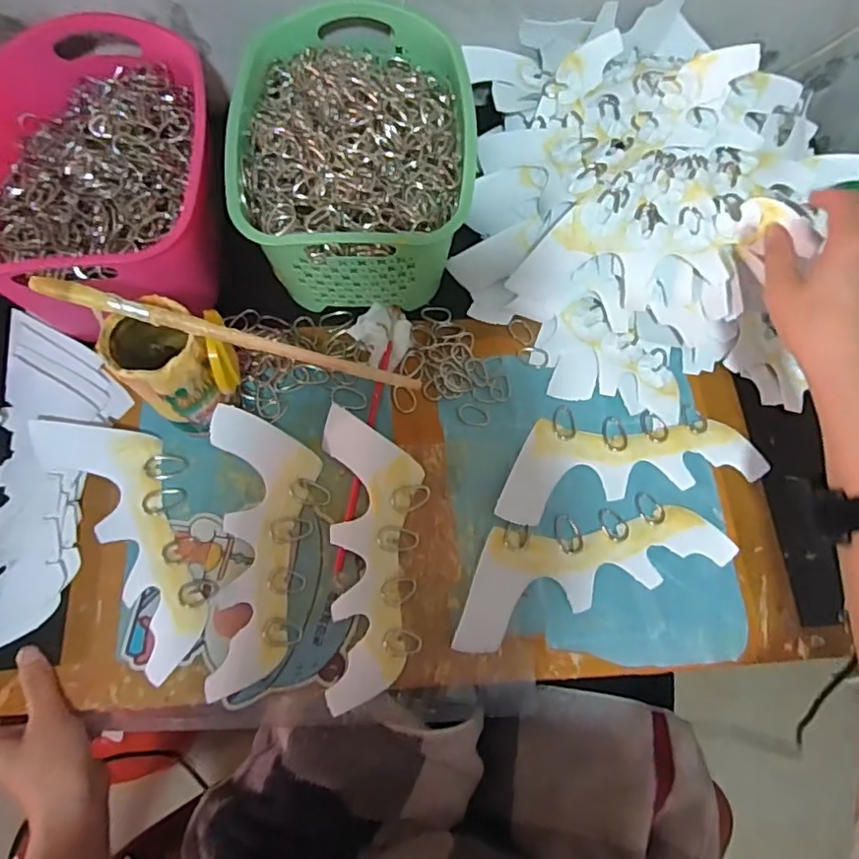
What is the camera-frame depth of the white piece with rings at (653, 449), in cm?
49.9
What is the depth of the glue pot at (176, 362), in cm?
45.9
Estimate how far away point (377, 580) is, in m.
0.46
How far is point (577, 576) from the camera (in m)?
0.46
